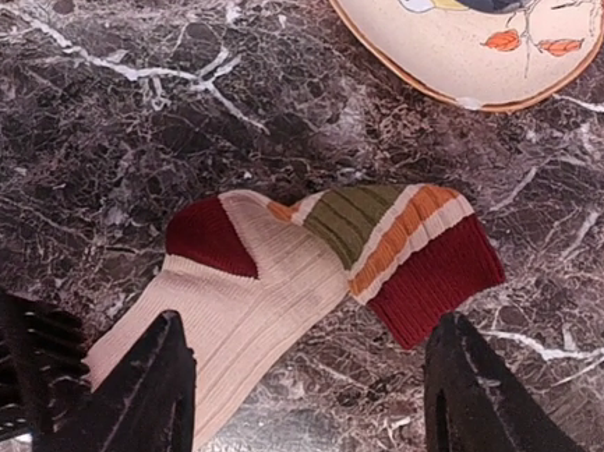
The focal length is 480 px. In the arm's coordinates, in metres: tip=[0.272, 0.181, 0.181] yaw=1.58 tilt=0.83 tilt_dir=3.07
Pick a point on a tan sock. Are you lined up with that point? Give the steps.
Tan sock: pixel (248, 278)
Spot straight below the gripper: (284, 298)
Error right in the image ≈ -0.019 m
Error up in the image ≈ 0.010 m
Image right, in the arm's axes = (cos(yaw), sin(yaw)) = (cos(1.58), sin(1.58)) = (-0.009, 1.000)
Image up, in the arm's axes = (-sin(yaw), cos(yaw)) = (-1.000, -0.009)
Move = error right · image right + error up · image up = -0.019 · (-0.009, 1.000) + 0.010 · (-1.000, -0.009) = (-0.010, -0.019) m
New position = tip + move = (0.272, 0.181) + (-0.010, -0.019) = (0.262, 0.162) m
Distance to move = √((-0.010)² + (-0.019)²) = 0.021 m
Lined up (within 0.02 m)? 0.021 ≥ 0.02, so no
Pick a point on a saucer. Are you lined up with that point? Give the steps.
Saucer: pixel (472, 59)
Spot straight below the gripper: (284, 298)
Error right in the image ≈ 0.109 m
Error up in the image ≈ 0.135 m
Image right, in the arm's axes = (cos(yaw), sin(yaw)) = (cos(1.58), sin(1.58)) = (-0.009, 1.000)
Image up, in the arm's axes = (-sin(yaw), cos(yaw)) = (-1.000, -0.009)
Move = error right · image right + error up · image up = 0.109 · (-0.009, 1.000) + 0.135 · (-1.000, -0.009) = (-0.136, 0.108) m
New position = tip + move = (0.272, 0.181) + (-0.136, 0.108) = (0.136, 0.289) m
Distance to move = √((-0.136)² + 0.108²) = 0.174 m
Lined up (within 0.02 m)? 0.174 ≥ 0.02, so no
